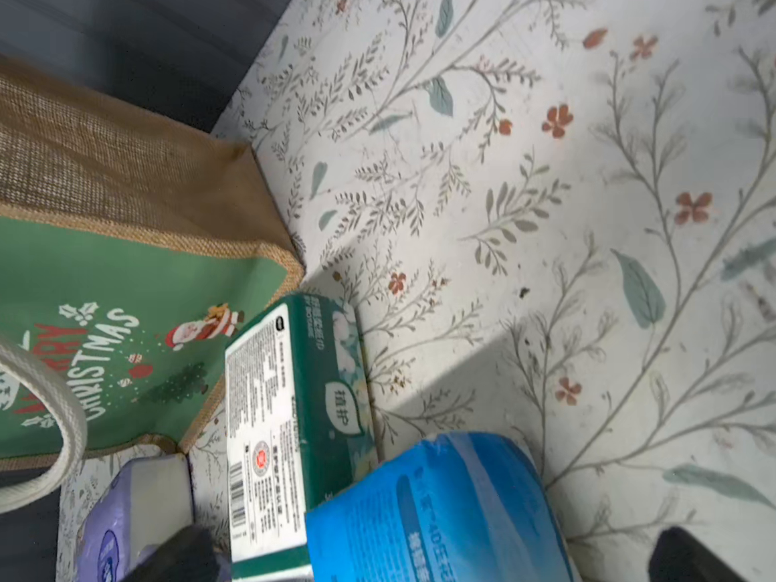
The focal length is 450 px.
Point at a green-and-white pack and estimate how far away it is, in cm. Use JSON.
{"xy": [287, 417], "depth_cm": 24.2}
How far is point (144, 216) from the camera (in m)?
0.29
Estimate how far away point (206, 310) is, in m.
0.34
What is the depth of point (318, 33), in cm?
40.0
